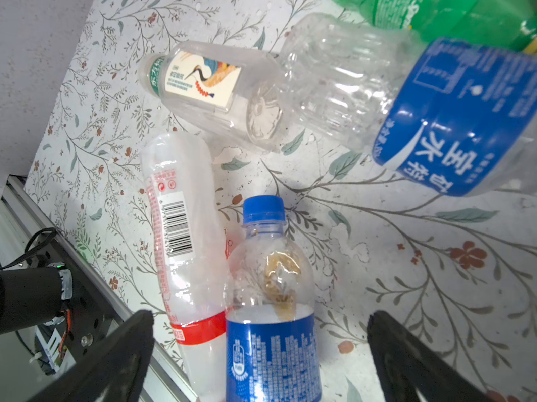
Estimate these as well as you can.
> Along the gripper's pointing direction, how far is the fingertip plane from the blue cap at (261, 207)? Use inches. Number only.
3
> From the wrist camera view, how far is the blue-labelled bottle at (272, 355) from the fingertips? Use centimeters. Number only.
4
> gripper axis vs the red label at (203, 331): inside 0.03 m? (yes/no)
No
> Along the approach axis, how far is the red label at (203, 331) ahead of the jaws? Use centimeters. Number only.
4
